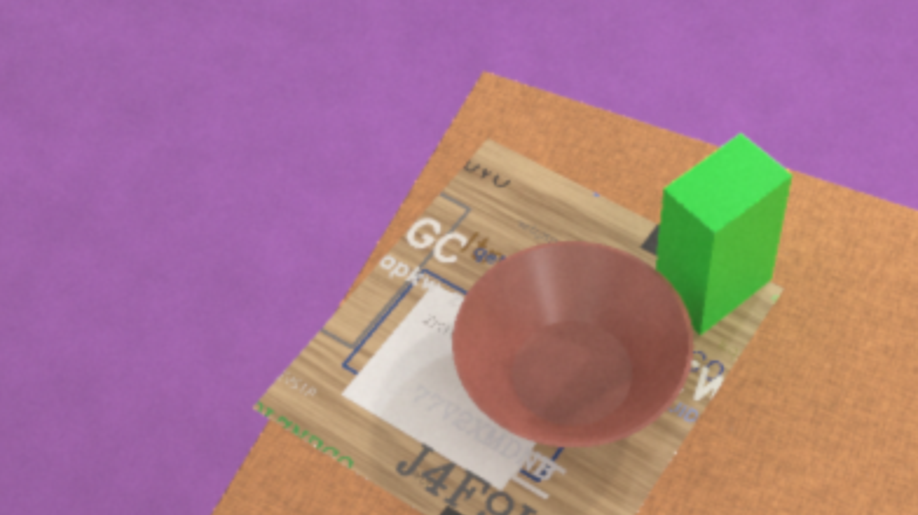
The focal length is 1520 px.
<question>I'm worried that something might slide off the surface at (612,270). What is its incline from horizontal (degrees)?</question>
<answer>About 50°.</answer>
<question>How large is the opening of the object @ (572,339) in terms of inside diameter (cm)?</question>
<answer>About 15.3 centimetres.</answer>
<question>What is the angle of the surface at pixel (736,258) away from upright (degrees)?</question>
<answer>About 0°.</answer>
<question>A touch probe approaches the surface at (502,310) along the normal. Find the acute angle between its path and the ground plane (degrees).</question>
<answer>About 40°.</answer>
